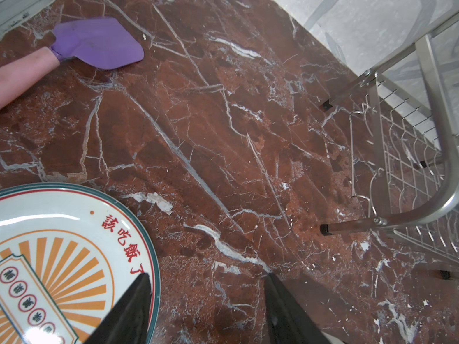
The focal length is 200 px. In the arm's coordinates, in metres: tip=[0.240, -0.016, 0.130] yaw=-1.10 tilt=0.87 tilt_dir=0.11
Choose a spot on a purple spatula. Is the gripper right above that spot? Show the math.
Purple spatula: at (98, 42)
Going straight down, the gripper lands at: (161, 265)
Error right in the picture ≈ -0.090 m
Error up in the picture ≈ 0.222 m
Picture right, in the arm's axes = (cos(yaw), sin(yaw)) = (cos(-1.10), sin(-1.10)) = (0.454, -0.891)
Picture up, in the arm's axes = (-sin(yaw), cos(yaw)) = (0.891, 0.454)
Move = error right × picture right + error up × picture up = -0.090 × (0.454, -0.891) + 0.222 × (0.891, 0.454) = (0.157, 0.181) m
Target = tip + move = (0.240, -0.016) + (0.157, 0.181) = (0.397, 0.165) m
Length of the move = √(0.157² + 0.181²) = 0.240 m
Lined up (within 0.02 m)? 0.240 ≥ 0.02, so no
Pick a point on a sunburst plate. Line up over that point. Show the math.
Sunburst plate: at (31, 272)
Going straight down, the gripper lands at: (161, 265)
Error right in the picture ≈ -0.106 m
Error up in the picture ≈ -0.001 m
Picture right, in the arm's axes = (cos(yaw), sin(yaw)) = (cos(-1.10), sin(-1.10)) = (0.454, -0.891)
Picture up, in the arm's axes = (-sin(yaw), cos(yaw)) = (0.891, 0.454)
Move = error right × picture right + error up × picture up = -0.106 × (0.454, -0.891) + (-0.001) × (0.891, 0.454) = (-0.049, 0.094) m
Target = tip + move = (0.240, -0.016) + (-0.049, 0.094) = (0.191, 0.078) m
Length of the move = √((-0.049)² + 0.094²) = 0.106 m
Lined up before moving (within 0.02 m)? 0.106 ≥ 0.02, so no
